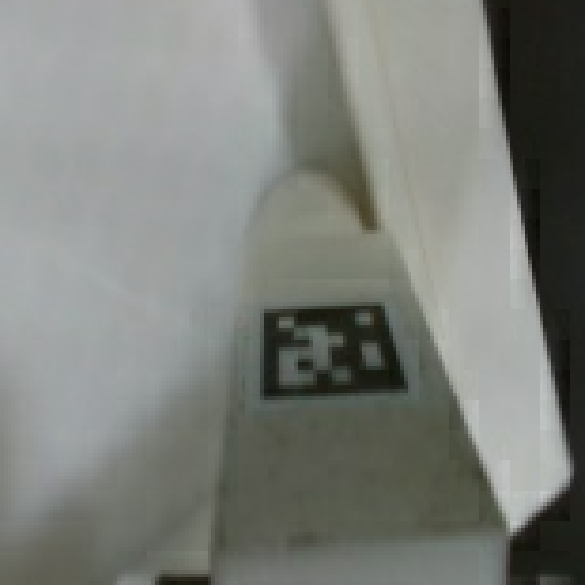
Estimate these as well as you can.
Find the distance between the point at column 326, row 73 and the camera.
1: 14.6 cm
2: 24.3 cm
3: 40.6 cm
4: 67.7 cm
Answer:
1: 14.6 cm
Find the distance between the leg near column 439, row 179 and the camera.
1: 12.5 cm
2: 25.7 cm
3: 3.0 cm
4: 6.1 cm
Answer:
1: 12.5 cm
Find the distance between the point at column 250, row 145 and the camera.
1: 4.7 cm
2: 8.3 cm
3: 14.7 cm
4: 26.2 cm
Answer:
3: 14.7 cm
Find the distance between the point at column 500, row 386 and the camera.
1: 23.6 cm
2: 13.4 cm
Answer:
2: 13.4 cm
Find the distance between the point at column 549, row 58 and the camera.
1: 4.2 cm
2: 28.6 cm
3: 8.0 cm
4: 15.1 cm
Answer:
4: 15.1 cm
